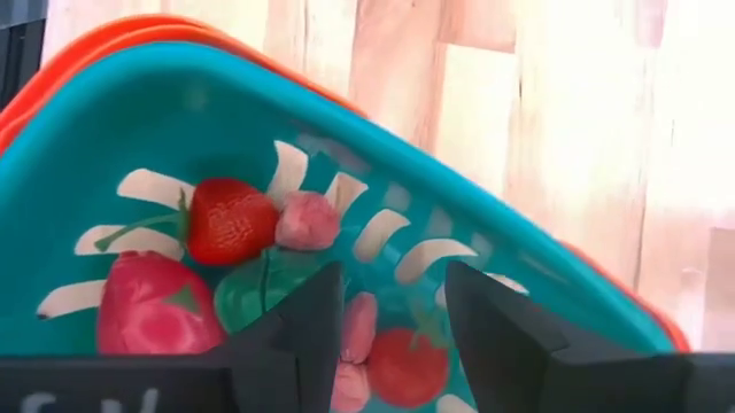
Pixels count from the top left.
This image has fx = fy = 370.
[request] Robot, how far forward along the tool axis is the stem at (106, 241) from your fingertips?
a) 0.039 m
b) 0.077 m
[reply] a
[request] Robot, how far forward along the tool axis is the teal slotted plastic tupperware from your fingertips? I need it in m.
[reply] 0.021 m
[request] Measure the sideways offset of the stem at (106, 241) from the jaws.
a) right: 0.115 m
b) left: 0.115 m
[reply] b
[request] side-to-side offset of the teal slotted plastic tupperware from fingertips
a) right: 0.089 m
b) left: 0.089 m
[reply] b
